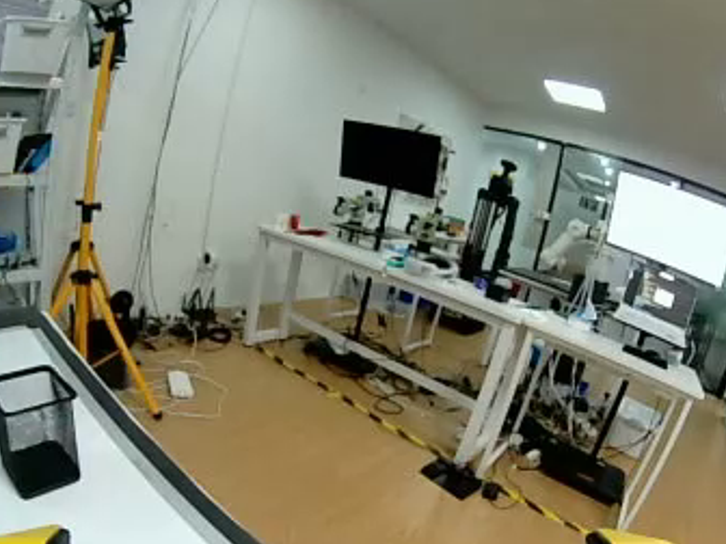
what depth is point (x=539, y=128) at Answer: Depth: 210.7 in.
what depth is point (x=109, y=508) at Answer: Depth: 12.7 in.
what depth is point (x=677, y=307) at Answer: Depth: 67.8 in.
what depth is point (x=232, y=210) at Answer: Depth: 117.8 in.
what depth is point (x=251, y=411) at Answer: Depth: 78.3 in.
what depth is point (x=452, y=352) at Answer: Depth: 135.4 in.
